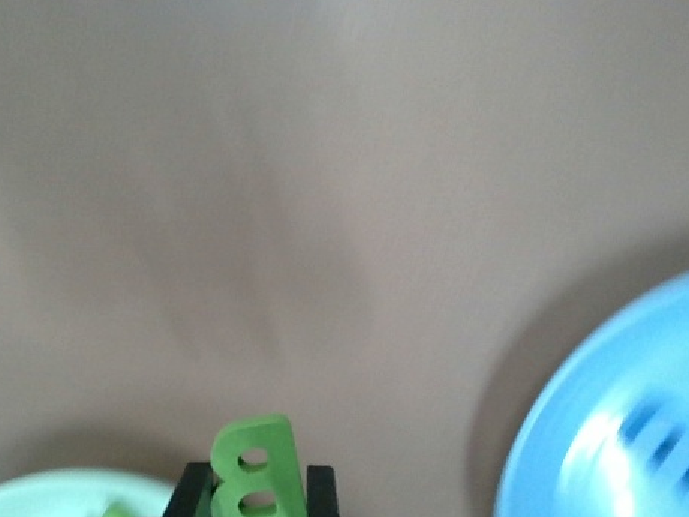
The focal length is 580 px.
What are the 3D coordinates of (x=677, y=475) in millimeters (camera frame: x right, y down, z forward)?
(127, 83, 227)

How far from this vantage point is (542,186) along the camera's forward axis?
0.762ft

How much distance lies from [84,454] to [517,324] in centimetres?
19.4

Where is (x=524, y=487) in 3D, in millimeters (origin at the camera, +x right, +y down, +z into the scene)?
(68, 87, 221)

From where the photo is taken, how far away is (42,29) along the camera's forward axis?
0.770 feet

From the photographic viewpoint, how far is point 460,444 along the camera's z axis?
0.238 meters

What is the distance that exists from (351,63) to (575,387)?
151 mm

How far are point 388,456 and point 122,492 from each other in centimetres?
11.4

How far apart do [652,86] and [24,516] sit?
0.990 ft

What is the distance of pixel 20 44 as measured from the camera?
0.235 metres

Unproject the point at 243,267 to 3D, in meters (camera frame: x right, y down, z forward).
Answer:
(-0.042, 0.004, 0.237)

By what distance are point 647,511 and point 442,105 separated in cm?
17.6

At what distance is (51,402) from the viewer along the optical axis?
0.244m

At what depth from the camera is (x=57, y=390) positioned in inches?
9.57

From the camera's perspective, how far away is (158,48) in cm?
23.4

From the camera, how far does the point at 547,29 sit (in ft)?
0.751

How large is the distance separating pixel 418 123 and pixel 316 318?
0.284 feet

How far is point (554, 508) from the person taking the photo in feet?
0.747
